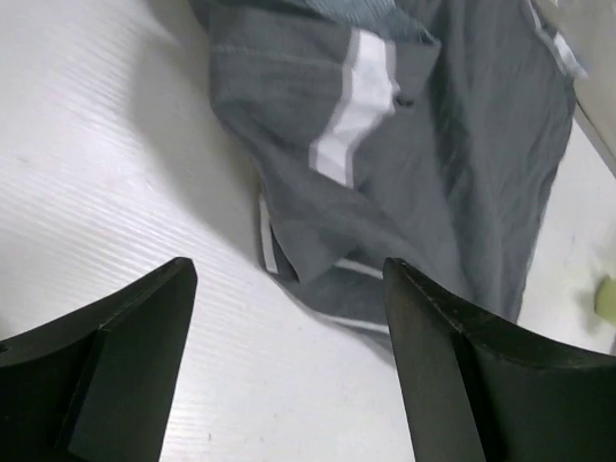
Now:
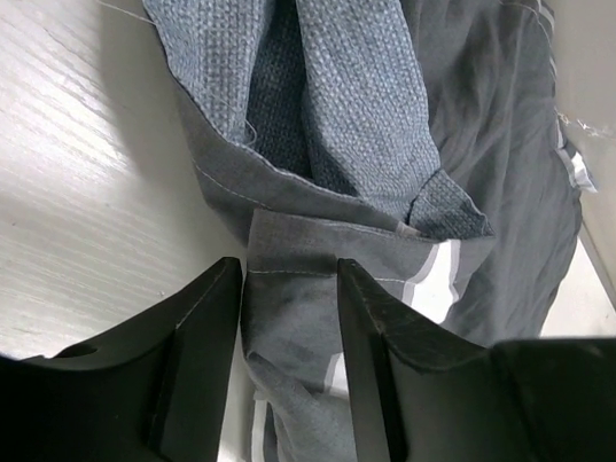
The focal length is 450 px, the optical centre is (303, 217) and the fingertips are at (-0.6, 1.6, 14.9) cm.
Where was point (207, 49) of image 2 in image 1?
out of view
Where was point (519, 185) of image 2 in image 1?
[479, 35]
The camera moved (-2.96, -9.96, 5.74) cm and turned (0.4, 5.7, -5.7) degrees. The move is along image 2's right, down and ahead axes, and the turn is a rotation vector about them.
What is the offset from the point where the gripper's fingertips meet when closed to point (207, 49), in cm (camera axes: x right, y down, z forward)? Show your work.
Match in image 1: out of view, so can't triangulate
Depth ≈ 14.7 cm
Right of the camera = (x - centre x) × depth / focal length = (207 - 303) × 14.7 / 450 = -3.1 cm
Down from the camera = (y - centre y) × depth / focal length = (49 - 217) × 14.7 / 450 = -5.5 cm
From the fingertips = (right, down, depth) - fingertips = (-3.1, -5.5, 14.7) - (-0.6, 1.6, 14.9) = (-2.5, -7.1, -0.2) cm
Would closing now pinch that exact spot? no
